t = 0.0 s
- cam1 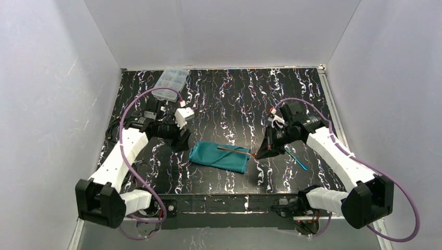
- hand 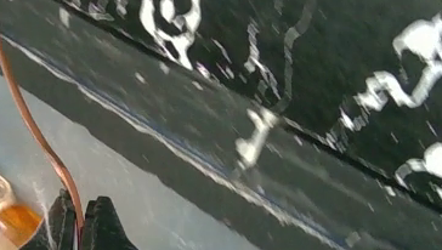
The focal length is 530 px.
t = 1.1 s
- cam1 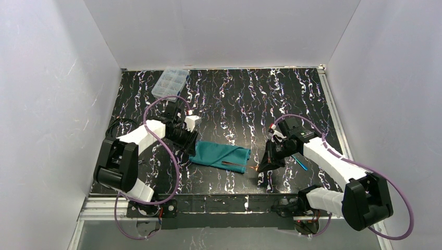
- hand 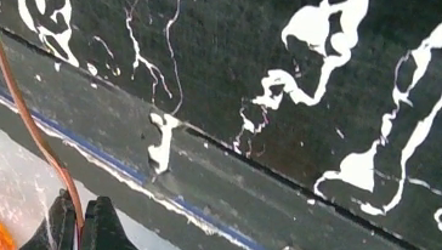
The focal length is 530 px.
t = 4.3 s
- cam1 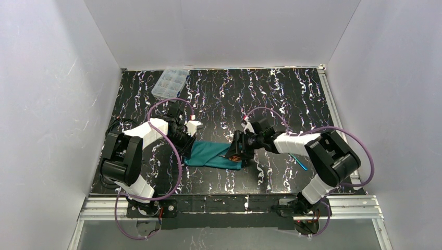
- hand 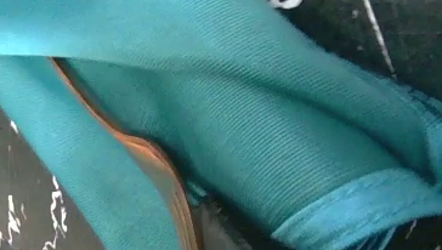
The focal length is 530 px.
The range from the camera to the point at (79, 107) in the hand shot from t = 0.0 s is 44.1 centimeters.
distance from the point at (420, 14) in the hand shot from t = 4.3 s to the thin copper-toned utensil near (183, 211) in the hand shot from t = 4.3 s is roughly 6.8 centimeters
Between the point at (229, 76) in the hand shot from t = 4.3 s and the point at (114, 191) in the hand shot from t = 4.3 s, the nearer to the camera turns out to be the point at (229, 76) in the hand shot from t = 4.3 s.
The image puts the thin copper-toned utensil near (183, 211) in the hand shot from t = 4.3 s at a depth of 13.4 centimeters.
